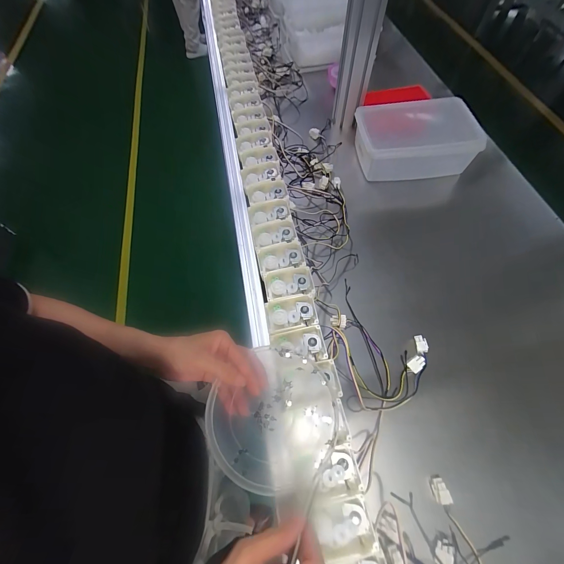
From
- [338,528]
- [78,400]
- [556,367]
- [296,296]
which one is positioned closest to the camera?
[78,400]

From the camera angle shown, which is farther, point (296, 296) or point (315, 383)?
point (296, 296)

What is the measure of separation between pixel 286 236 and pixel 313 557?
0.404 metres

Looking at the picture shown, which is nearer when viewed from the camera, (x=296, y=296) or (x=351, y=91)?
(x=296, y=296)

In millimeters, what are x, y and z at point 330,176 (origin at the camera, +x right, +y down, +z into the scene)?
(130, -284, 748)

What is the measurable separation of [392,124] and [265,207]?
0.550 meters

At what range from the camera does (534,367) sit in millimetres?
803

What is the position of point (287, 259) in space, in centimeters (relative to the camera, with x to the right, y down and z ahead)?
(1.0, -3.9, 46.9)

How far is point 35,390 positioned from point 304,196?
0.638 m

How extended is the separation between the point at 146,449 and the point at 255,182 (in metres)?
0.457

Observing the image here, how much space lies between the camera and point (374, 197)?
2.687 feet

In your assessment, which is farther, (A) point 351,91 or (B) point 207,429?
(A) point 351,91

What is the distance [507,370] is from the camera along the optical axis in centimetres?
85.3

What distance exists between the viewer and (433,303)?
104.8cm

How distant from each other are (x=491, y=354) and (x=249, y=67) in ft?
3.648

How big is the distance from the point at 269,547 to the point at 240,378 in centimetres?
15.2

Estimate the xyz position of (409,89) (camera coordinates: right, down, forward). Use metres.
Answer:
(0.404, -0.613, 0.881)

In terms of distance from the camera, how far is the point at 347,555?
29.8cm

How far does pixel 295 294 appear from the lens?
433 mm

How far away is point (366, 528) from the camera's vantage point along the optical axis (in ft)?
1.028

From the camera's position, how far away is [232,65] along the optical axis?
723 mm

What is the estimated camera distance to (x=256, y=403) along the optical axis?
13.21 inches

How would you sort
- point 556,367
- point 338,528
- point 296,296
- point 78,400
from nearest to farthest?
1. point 78,400
2. point 338,528
3. point 296,296
4. point 556,367
